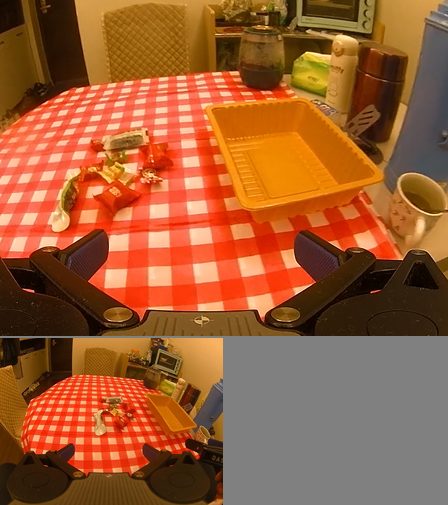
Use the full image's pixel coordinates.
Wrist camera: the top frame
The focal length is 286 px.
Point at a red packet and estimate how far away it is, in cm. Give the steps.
Location: (117, 194)
Edge pixels: (109, 185), (125, 207)
Apparent size = sqrt((125 - 109)^2 + (207 - 185)^2) = 27 px
True size ≈ 3.9 cm
Distance from the camera = focal length * true size / apparent size = 286 * 3.9 / 27 = 41.3 cm
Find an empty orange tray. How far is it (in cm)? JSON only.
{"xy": [301, 201], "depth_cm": 31.8}
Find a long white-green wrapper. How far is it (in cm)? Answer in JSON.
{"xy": [65, 201], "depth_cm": 39.3}
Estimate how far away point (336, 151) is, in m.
0.43
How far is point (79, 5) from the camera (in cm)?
132.4
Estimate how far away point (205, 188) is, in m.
0.44
